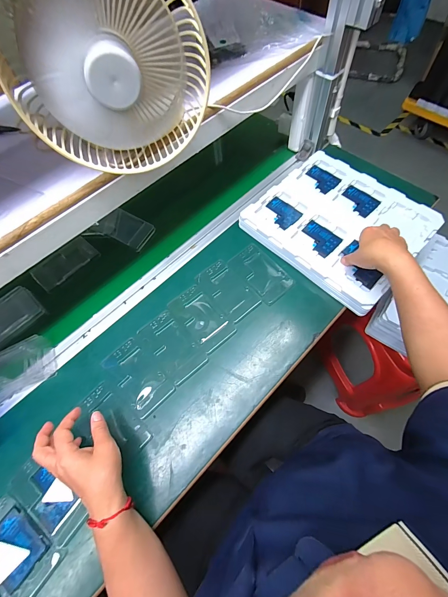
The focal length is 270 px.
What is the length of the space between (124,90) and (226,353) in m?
0.39

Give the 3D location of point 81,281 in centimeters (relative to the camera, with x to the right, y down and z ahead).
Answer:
(-30.4, -3.6, 58.6)

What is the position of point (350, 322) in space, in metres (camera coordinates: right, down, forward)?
(0.487, 0.093, 1.025)

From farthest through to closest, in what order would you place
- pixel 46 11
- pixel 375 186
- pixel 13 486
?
pixel 375 186, pixel 13 486, pixel 46 11

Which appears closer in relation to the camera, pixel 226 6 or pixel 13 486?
pixel 13 486

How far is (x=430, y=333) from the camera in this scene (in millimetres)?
369

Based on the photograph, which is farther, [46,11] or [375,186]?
[375,186]

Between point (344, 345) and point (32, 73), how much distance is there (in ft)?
3.53

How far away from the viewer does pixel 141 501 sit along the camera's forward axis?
395 mm

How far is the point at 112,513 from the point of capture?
1.093ft

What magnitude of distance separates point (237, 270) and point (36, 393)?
419 millimetres

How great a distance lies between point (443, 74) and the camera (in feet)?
4.92

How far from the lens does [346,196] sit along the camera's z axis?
1.938ft

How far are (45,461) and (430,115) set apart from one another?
2385 millimetres

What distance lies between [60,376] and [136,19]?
0.50 meters

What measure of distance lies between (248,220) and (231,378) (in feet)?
1.06

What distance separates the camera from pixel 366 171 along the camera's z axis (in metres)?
0.65

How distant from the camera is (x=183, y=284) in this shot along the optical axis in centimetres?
54.3

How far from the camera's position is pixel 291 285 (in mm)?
525

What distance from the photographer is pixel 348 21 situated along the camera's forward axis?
1.527ft

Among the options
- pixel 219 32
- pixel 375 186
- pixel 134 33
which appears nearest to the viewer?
pixel 134 33

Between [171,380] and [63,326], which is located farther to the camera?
[63,326]

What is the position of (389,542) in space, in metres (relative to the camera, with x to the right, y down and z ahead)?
(0.100, 0.149, 0.161)
